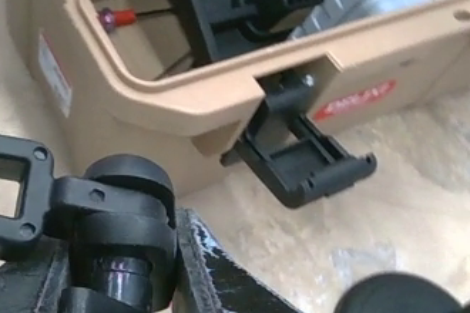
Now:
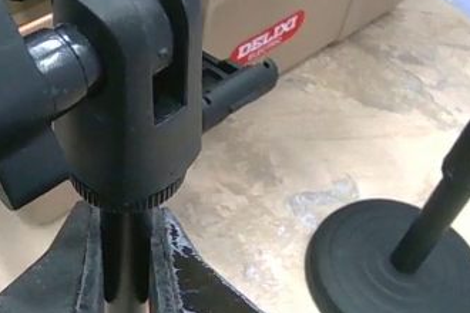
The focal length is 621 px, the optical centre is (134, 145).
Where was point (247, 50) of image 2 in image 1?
[335, 106]
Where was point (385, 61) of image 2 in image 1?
[451, 136]
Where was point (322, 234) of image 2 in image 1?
[356, 293]
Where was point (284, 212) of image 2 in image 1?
[325, 262]
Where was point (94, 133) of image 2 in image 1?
moved
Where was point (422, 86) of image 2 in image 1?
out of view
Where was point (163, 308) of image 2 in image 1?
on the gripper
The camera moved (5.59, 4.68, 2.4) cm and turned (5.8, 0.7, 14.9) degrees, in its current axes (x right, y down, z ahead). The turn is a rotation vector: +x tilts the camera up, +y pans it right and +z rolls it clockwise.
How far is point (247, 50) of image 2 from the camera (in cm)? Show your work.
Match in image 1: (335, 106)
Lens distortion: small
Without the rotation = (335, 106) rotated by (-5.8, -0.7, -14.9) degrees = (317, 119)
Parallax in x = 317 - 247 = 70 px
Pixels from centre = 317 - 134 = 183 px
Depth = (focal length * move right - pixels from centre * move ahead) / parallax = (621 * 5.59 - 183 * 2.4) / 70 = (3471.39 - 439.2) / 70 = 3032.19 / 70 = 43.3 cm
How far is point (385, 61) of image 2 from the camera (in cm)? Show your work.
Match in image 1: (451, 136)
Lens distortion: small
Without the rotation = (451, 136) rotated by (-5.8, -0.7, -14.9) degrees = (436, 118)
Parallax in y = 118 - 61 = 57 px
Pixels from centre = 118 - 145 = -27 px
Depth = (focal length * move down - pixels from centre * move ahead) / parallax = (621 * 4.68 - (-27) * 2.4) / 57 = (2906.28 - (-64.8)) / 57 = 2971.08 / 57 = 52.1 cm
